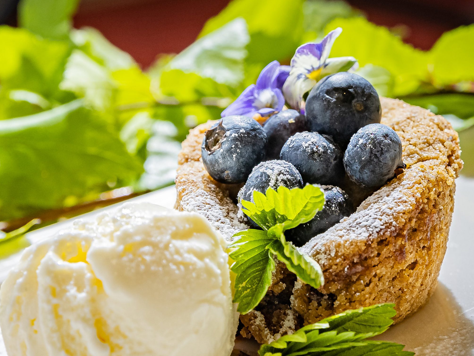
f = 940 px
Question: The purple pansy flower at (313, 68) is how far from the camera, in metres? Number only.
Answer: 0.237

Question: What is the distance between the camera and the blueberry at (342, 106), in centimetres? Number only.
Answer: 22.3

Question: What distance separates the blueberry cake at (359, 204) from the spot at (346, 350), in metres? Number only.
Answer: 0.038

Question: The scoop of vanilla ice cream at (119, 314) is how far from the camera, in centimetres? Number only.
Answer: 20.1

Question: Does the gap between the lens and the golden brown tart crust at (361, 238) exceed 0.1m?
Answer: Yes

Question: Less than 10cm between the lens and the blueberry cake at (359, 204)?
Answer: No

